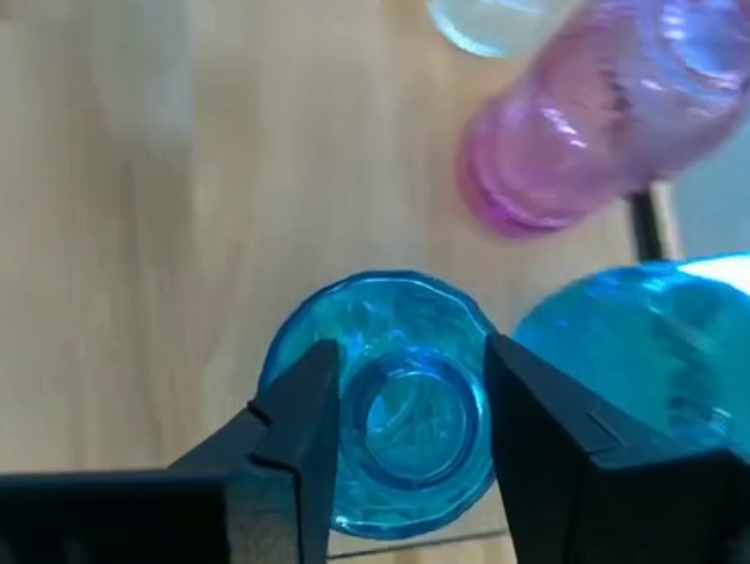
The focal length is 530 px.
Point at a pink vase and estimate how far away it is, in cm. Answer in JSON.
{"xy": [629, 99], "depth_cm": 14.0}
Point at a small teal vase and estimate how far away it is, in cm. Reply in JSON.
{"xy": [408, 329], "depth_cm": 10.9}
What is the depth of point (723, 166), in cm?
114.9
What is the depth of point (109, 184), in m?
0.254
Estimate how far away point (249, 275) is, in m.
0.215
